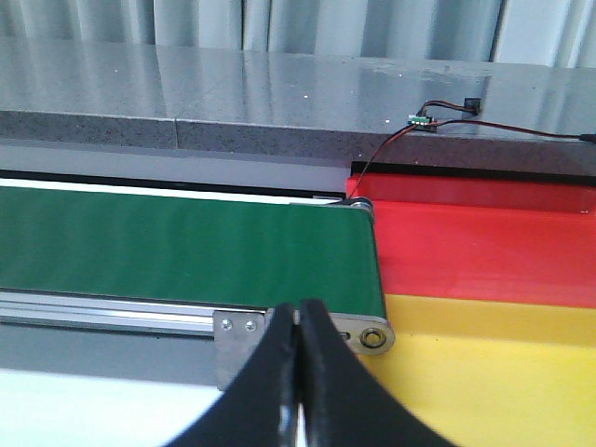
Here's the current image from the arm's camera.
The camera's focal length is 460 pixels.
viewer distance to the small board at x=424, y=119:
556 millimetres
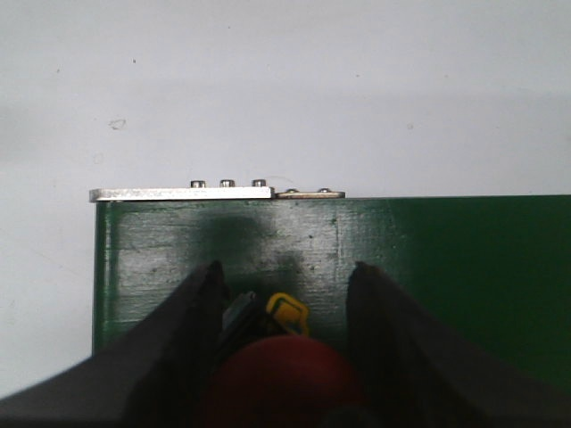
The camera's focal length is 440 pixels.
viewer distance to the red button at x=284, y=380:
105 millimetres
